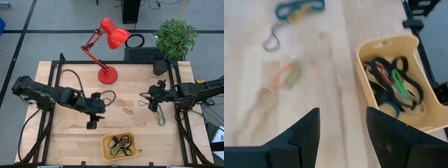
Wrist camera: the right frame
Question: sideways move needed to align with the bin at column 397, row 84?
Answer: 5.5 inches to the right.

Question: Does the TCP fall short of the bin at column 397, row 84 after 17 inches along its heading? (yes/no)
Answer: No.

